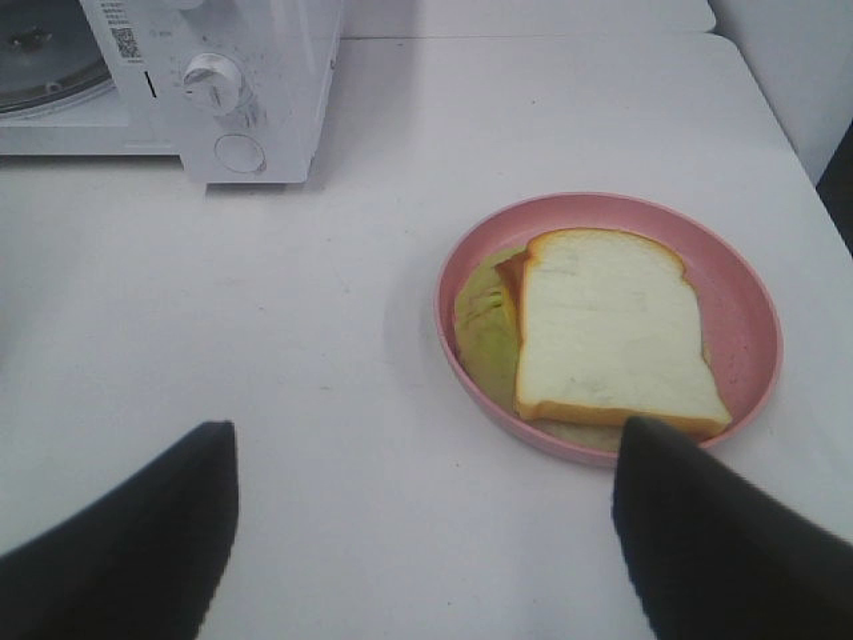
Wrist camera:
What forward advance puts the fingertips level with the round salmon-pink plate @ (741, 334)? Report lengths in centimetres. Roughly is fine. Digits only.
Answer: 28
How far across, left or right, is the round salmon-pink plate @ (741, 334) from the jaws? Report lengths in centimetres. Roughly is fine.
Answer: 21 to the right
